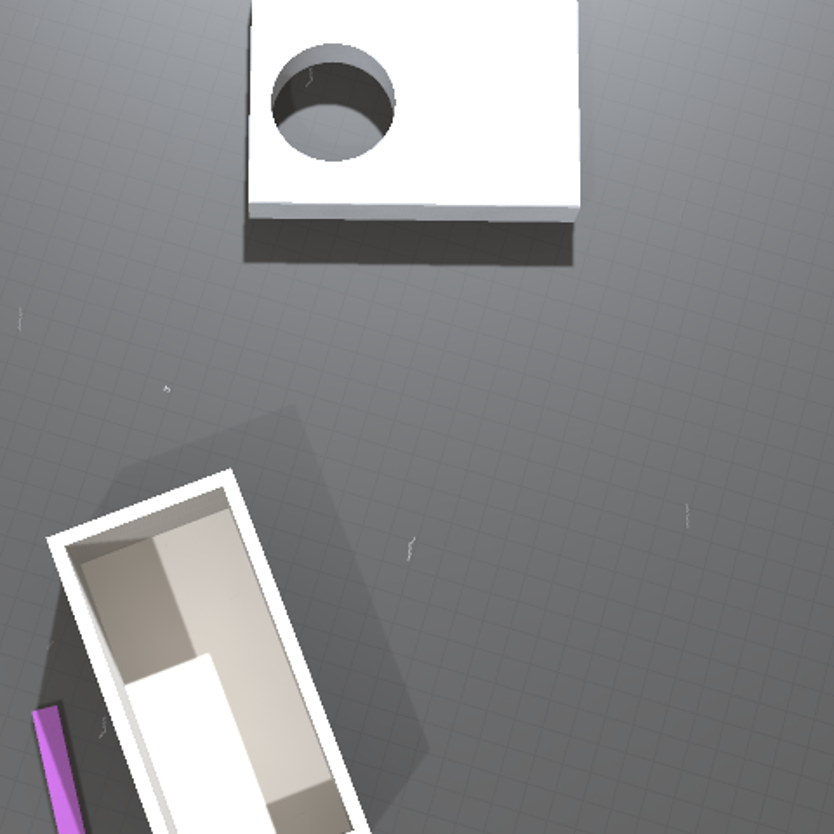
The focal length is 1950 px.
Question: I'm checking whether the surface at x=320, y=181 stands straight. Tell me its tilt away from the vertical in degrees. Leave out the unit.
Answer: 90

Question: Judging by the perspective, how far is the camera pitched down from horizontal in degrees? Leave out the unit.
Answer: 78

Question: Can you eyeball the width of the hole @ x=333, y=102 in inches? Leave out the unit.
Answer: 1.7

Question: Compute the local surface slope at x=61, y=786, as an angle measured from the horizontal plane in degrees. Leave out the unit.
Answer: 0

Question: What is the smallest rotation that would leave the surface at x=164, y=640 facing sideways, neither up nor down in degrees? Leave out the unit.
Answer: 90

